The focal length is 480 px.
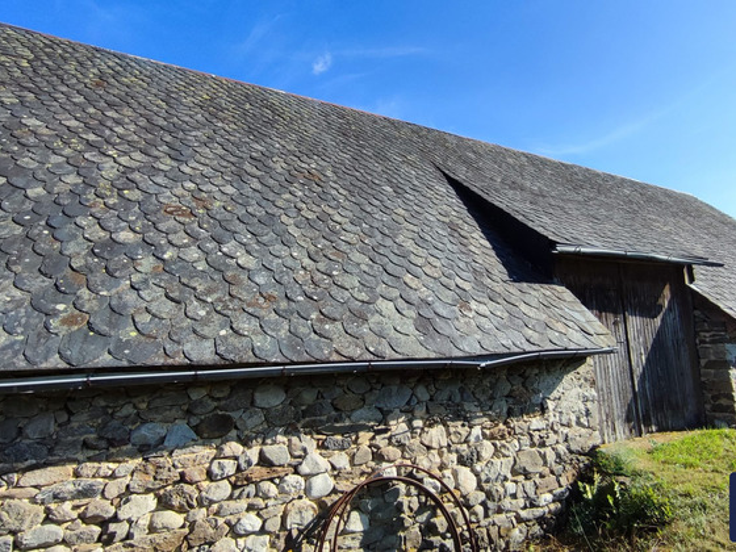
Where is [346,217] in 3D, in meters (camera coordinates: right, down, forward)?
(-0.22, -0.62, 5.16)

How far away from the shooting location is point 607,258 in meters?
5.99

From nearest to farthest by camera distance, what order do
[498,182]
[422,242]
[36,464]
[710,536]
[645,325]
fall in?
[36,464]
[710,536]
[422,242]
[645,325]
[498,182]

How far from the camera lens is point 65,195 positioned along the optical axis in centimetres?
408

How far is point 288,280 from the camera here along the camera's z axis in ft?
13.2

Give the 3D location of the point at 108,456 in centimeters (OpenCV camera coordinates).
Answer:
(-159, 111, 307)

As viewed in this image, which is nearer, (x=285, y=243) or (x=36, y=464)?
(x=36, y=464)

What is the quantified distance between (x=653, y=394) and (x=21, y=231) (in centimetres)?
718

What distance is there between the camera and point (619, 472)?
4.42 meters

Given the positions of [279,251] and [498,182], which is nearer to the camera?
[279,251]

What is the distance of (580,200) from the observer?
27.4ft

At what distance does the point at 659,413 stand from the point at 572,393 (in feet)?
8.37

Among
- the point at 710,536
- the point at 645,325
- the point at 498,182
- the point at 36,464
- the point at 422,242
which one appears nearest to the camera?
the point at 36,464

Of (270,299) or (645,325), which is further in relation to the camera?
(645,325)

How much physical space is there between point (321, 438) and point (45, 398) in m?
1.75

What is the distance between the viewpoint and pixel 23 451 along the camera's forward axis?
9.59ft

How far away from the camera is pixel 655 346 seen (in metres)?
6.53

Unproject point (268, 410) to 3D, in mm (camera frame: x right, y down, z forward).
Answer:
(-698, 956, 3482)

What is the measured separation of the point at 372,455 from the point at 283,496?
720mm

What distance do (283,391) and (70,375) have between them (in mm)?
1302

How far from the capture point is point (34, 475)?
9.57ft

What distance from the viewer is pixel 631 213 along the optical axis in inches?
350

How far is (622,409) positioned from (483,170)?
4341 millimetres
